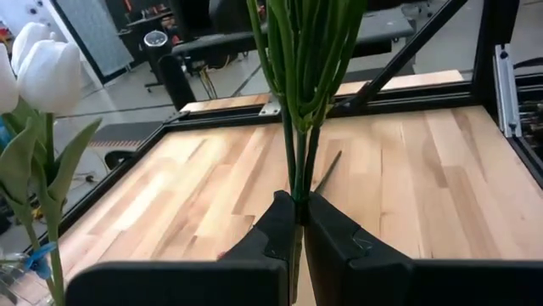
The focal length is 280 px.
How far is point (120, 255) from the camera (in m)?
0.414
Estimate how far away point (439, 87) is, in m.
0.547
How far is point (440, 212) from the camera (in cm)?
33.9
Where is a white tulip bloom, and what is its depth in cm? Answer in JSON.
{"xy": [49, 72], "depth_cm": 16.6}
